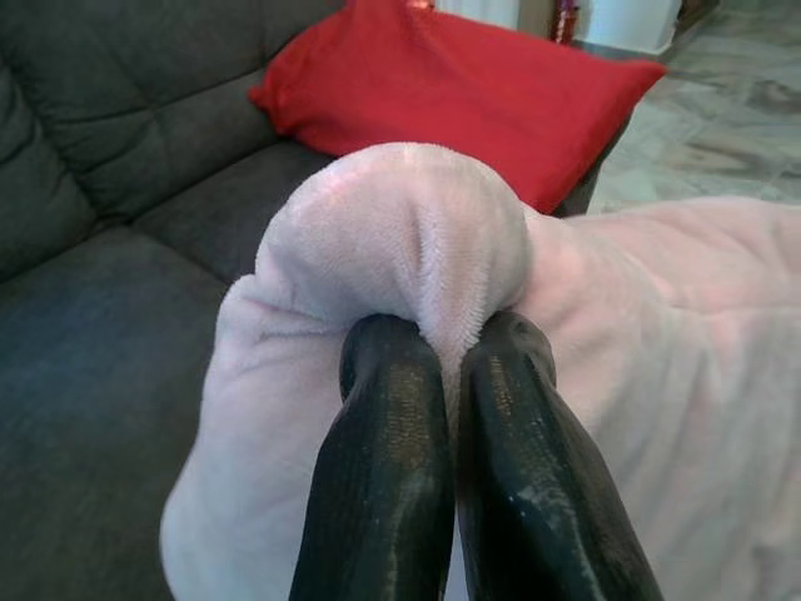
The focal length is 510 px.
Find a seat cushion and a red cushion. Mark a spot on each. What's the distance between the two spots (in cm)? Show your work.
Seat cushion: pixel (107, 328), depth ≈ 58.3 cm
Red cushion: pixel (388, 71), depth ≈ 82.4 cm
Difference in the image plane ≈ 51.5 cm
Depth difference = 82.4 − 58.3 = 24.1 cm
Straight-line distance = √(difference in the image plane² + depth difference²) = √(51.5² + 24.1²) = 56.9 cm
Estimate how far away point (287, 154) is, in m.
0.880
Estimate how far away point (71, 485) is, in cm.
45.6
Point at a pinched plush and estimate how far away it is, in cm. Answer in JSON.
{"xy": [666, 306], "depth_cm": 14.6}
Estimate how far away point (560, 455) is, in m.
0.060
